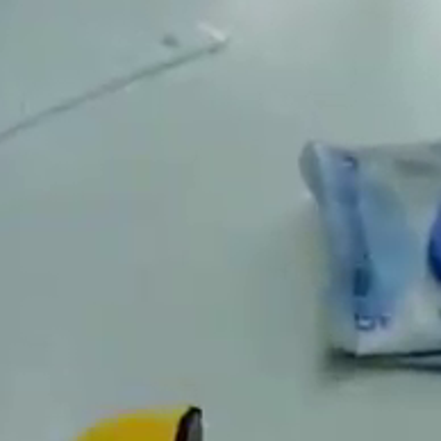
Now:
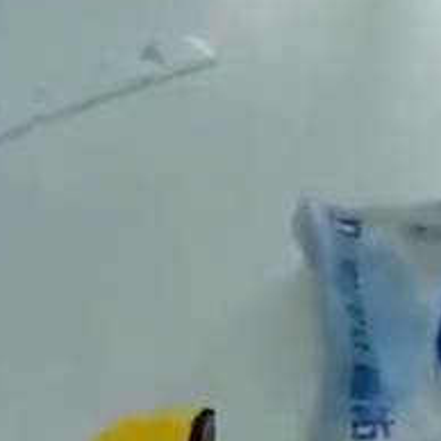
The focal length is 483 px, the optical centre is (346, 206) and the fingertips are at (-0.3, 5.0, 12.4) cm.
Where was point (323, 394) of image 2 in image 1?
[327, 297]
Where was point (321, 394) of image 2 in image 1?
[325, 297]
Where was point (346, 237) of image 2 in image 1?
[347, 171]
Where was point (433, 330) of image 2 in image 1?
[423, 245]
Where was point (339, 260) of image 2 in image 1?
[341, 189]
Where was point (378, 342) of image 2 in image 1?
[375, 254]
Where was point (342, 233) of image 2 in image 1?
[343, 167]
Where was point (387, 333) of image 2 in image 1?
[383, 247]
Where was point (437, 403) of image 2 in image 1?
[428, 302]
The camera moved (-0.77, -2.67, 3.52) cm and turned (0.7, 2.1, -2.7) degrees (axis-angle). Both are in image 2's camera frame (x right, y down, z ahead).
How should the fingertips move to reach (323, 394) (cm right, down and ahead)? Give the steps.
In image 1: (327, 297)
Lens distortion: too large to triangulate
Depth: about 15.8 cm
Right of the camera: about -0.8 cm
Down from the camera: about 6.5 cm
Offset = (right, down, depth) - fingertips = (-0.8, 6.5, 15.8) - (-0.3, 5.0, 12.4) = (-0.5, 1.5, 3.4) cm
Between the fingers? no
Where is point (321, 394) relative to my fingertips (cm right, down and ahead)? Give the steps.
In image 1: (325, 297)
Lens distortion: too large to triangulate
Depth: about 15.8 cm
Right of the camera: about -0.9 cm
Down from the camera: about 6.5 cm
Offset = (right, down, depth) - fingertips = (-0.9, 6.5, 15.8) - (-0.3, 5.0, 12.4) = (-0.6, 1.5, 3.4) cm
Between the fingers? no
